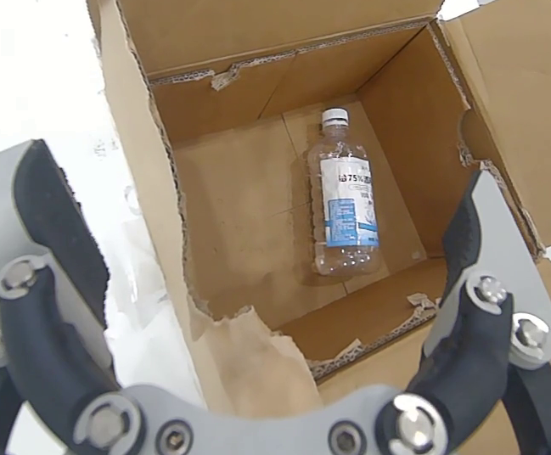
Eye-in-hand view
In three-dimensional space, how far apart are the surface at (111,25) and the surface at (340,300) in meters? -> 0.363 m
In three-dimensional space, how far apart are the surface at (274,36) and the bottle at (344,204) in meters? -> 0.172 m
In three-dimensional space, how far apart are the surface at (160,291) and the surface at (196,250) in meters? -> 0.053 m
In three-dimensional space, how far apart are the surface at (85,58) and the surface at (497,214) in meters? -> 0.450 m
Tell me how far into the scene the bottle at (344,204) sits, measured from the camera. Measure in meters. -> 0.393 m
